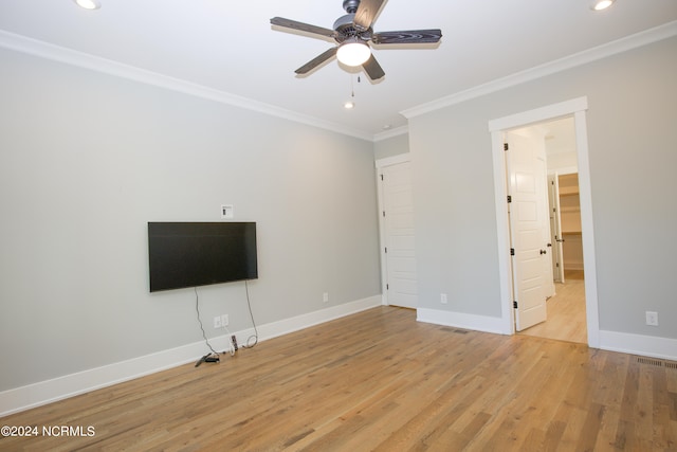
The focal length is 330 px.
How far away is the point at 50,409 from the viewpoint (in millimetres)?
2615

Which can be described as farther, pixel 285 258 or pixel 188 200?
pixel 285 258

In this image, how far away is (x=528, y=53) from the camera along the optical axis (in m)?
3.25

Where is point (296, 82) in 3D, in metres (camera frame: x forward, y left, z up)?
(3.63, 0.46, 1.59)

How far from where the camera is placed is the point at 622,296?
3.17 meters

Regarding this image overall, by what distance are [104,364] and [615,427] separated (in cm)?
396

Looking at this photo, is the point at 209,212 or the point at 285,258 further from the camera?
the point at 285,258

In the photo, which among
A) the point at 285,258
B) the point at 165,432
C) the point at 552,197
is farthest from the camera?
the point at 552,197

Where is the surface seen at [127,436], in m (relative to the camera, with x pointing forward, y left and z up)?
(2.21, 1.42, -1.42)

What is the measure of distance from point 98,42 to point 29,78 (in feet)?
2.11

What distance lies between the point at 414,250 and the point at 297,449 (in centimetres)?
378

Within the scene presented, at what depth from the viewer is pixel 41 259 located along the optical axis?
273cm

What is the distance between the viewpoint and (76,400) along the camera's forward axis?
8.99ft

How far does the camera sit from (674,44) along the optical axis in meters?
2.91

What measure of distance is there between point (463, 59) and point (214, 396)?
12.8 ft

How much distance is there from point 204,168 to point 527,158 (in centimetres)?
406

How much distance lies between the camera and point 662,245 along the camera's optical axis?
298cm

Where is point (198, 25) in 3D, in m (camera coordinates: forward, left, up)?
(2.62, 1.12, 1.60)

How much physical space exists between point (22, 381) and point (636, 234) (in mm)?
5478

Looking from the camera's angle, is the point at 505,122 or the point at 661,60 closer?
the point at 661,60

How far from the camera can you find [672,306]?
116 inches

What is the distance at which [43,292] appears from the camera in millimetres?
2730

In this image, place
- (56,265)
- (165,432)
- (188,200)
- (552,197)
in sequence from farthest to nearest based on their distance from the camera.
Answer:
(552,197)
(188,200)
(56,265)
(165,432)
